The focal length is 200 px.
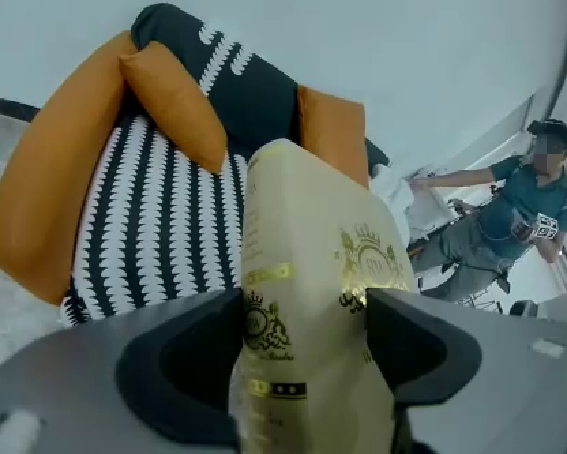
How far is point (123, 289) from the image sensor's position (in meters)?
0.337

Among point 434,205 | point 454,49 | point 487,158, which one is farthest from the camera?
point 487,158

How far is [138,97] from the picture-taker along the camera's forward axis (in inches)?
14.41

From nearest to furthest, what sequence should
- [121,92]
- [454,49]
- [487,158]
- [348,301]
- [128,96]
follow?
[348,301]
[121,92]
[128,96]
[454,49]
[487,158]

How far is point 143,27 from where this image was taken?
330mm

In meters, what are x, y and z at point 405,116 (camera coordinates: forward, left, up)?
(0.949, -0.696, 0.615)

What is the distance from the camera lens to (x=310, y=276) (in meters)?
0.089

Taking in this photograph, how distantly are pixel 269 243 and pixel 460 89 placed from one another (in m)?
1.496

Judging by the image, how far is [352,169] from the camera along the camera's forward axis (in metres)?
0.769

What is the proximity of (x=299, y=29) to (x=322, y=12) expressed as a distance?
94mm

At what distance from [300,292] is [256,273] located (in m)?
0.021

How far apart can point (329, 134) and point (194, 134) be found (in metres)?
0.444

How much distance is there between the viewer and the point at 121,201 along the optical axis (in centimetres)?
37.2

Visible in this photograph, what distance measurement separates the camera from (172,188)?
0.459 metres

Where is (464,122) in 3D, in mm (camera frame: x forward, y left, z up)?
(1104, -1383, 755)

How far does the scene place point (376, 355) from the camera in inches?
3.31

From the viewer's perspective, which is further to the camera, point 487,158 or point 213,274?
point 487,158

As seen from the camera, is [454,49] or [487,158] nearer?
[454,49]

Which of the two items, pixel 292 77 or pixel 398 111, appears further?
pixel 398 111

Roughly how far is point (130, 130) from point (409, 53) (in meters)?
1.063

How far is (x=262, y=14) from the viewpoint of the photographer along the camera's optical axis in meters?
0.416

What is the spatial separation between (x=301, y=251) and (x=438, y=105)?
1423 millimetres

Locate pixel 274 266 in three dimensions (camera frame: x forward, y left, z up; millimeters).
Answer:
(88, 4, -17)
